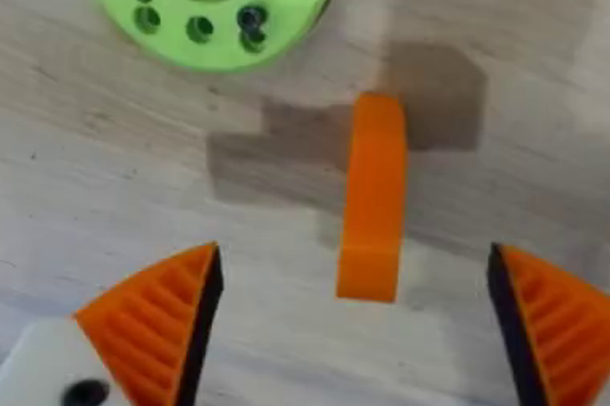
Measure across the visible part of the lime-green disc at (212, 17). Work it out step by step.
Physical span ≈ 7.3 cm
Opposite edges: (113, 17), (317, 17)
Span in the image = 317 - 113 = 204 px
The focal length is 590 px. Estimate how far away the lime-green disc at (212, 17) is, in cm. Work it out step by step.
Distance from the camera = focal length · physical span / span in the image = 590 · 7.3 / 204 = 21.1 cm
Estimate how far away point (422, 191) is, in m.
0.265
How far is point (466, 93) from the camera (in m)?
0.240
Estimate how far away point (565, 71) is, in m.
0.234
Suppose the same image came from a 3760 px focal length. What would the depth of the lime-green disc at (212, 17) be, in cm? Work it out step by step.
Distance from the camera = focal length · physical span / span in the image = 3760 · 7.3 / 204 = 134.5 cm
